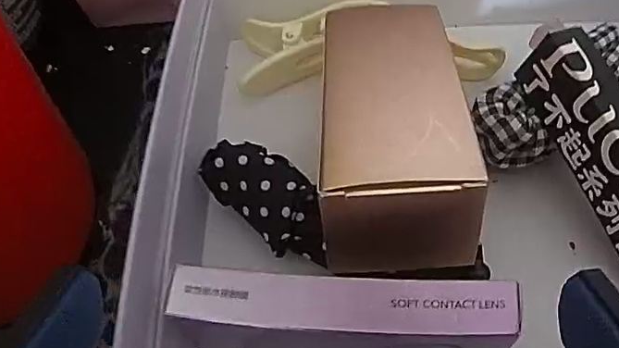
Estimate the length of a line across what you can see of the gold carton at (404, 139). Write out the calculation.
True size ≈ 4.3 cm
Edges: (321, 138), (477, 141)
Size in pixels = √((477 − 321)² + (141 − 138)²) = 156 px
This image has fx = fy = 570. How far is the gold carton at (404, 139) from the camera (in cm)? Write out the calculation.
Depth = focal length × true size ÷ size in pixels = 570 × 4.3 ÷ 156 = 15.7 cm
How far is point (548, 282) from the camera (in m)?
0.18
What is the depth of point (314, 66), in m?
0.24
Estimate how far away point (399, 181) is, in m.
0.14
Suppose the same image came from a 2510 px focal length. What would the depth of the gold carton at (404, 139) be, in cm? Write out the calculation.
Depth = focal length × true size ÷ size in pixels = 2510 × 4.3 ÷ 156 = 69.2 cm
